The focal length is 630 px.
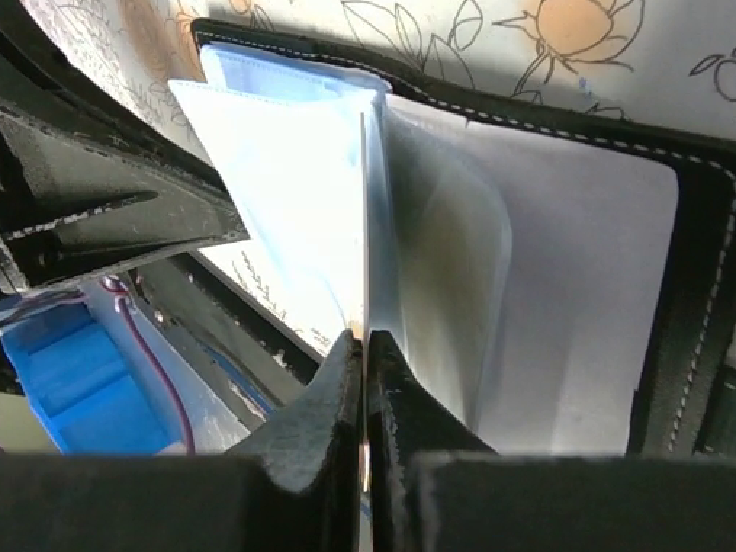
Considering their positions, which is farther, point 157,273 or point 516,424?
point 157,273

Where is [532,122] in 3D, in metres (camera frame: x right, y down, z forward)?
(0.029, -0.027, 0.110)

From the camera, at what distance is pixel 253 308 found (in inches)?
12.23

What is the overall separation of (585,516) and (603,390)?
0.105 m

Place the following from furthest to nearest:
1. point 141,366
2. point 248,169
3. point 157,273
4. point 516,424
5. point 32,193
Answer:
point 141,366
point 157,273
point 32,193
point 248,169
point 516,424

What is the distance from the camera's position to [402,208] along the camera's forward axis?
153 millimetres

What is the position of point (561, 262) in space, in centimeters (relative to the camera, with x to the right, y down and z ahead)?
(3.7, -0.3, 12.2)

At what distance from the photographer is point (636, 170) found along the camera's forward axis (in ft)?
0.323

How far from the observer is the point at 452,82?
4.81 inches

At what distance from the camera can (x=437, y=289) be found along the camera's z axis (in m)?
0.158

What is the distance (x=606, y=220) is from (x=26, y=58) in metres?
0.180

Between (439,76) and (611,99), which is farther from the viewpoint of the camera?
(439,76)

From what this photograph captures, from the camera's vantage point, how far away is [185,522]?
0.103ft

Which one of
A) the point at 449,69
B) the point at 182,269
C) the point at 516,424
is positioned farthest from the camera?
the point at 182,269

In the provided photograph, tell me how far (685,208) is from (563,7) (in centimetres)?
3.6

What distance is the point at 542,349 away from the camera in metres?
0.140

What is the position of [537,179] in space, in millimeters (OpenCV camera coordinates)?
(31, -18, 116)

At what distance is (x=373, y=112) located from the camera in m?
0.137

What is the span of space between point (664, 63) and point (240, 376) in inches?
12.56

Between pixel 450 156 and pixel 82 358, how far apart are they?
786 millimetres

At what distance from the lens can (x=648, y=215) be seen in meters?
0.101

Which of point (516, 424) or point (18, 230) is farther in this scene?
point (18, 230)

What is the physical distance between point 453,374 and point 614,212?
74 mm
